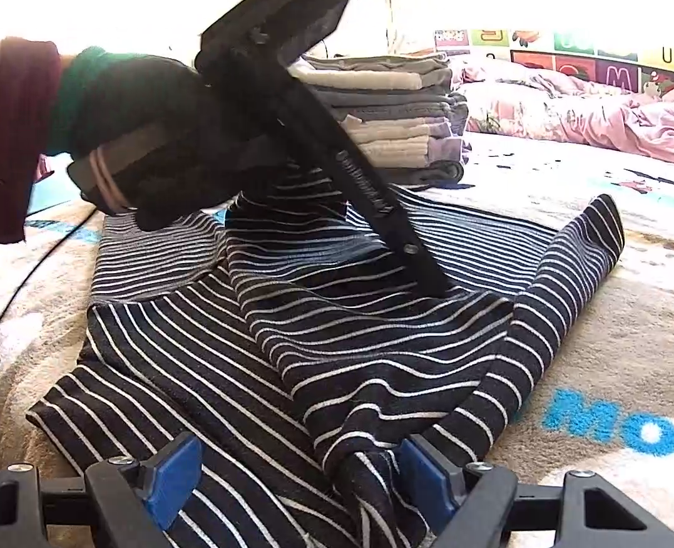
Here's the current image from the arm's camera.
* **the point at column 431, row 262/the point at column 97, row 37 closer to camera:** point at column 431, row 262
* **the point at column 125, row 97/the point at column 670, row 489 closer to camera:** point at column 670, row 489
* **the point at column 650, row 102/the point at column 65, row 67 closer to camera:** point at column 65, row 67
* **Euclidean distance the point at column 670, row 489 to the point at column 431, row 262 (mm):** 171
